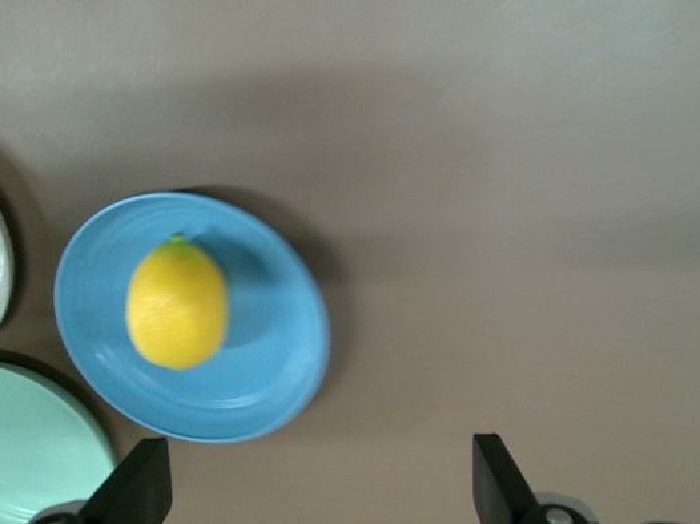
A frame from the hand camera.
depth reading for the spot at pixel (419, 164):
327 millimeters
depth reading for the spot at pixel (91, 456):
444 millimeters
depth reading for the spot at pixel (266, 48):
313 millimeters
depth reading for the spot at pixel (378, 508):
437 millimeters
